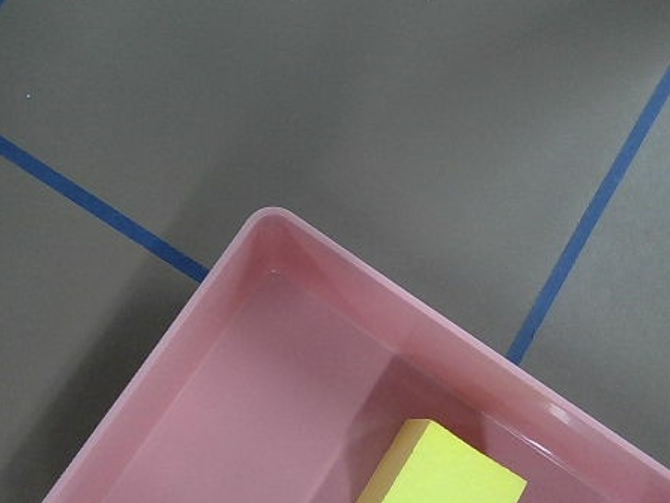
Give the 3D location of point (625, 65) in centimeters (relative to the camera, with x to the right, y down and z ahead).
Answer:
(19.8, -12.7, 48.7)

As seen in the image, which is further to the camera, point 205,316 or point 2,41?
point 2,41

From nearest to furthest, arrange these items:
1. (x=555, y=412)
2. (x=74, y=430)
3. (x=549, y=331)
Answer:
(x=555, y=412) → (x=74, y=430) → (x=549, y=331)

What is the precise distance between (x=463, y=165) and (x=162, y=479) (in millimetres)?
271

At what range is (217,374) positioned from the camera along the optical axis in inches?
16.29

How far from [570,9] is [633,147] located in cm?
10.5

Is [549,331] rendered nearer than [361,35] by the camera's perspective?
Yes

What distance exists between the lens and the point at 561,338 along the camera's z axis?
0.442 metres

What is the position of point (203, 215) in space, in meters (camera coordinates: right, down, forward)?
(-0.082, -0.022, 0.438)

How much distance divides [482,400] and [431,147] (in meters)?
0.167

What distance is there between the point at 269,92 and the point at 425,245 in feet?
0.466

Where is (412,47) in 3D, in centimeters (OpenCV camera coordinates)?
(5.2, -13.6, 47.5)

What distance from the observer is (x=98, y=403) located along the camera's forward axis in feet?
1.335

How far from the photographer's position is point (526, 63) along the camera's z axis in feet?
1.576

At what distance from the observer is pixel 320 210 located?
0.446m

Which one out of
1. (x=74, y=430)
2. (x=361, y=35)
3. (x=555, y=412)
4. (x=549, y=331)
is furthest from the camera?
(x=361, y=35)

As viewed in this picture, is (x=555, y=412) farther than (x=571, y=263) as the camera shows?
No

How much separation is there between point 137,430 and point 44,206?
15.6cm

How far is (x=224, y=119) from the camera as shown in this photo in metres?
0.453

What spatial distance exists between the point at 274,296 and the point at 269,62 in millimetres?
156

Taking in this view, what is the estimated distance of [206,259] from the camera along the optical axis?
0.432 metres

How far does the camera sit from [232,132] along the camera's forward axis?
0.452 m

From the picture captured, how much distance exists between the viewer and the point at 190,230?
43.5cm
